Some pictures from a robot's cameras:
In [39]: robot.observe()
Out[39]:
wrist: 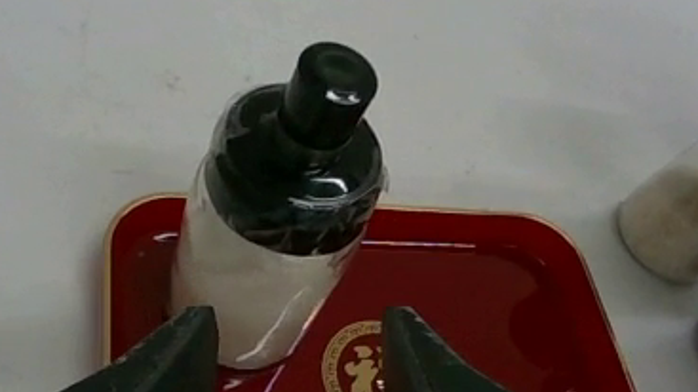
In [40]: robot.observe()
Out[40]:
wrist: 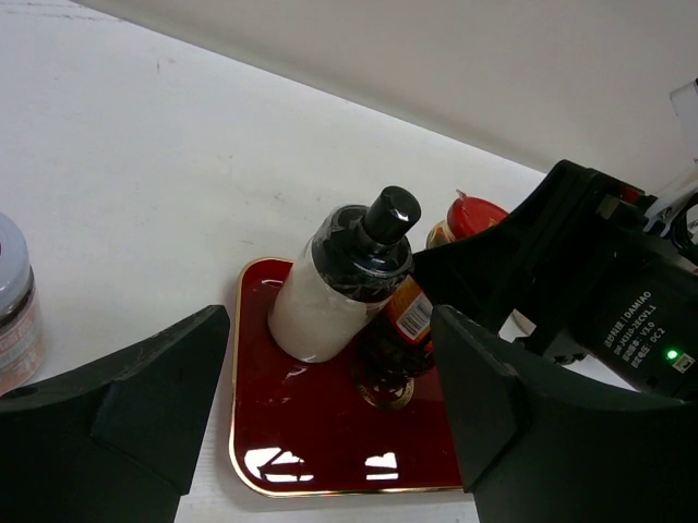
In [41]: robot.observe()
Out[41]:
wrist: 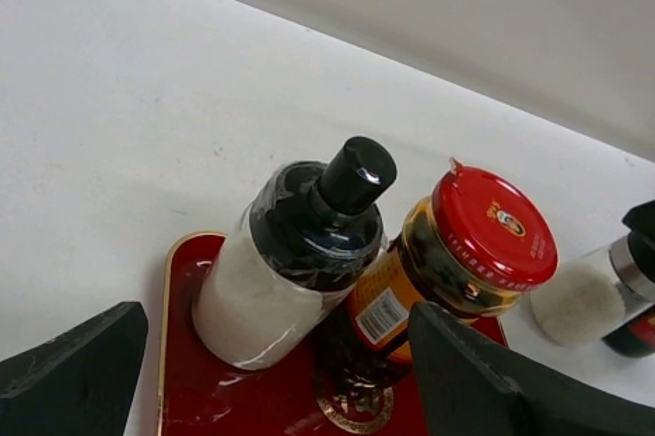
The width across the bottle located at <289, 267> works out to 0.06 m.
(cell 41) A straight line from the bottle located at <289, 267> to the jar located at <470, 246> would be 0.08 m long.
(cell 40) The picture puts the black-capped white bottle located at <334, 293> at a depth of 0.24 m.
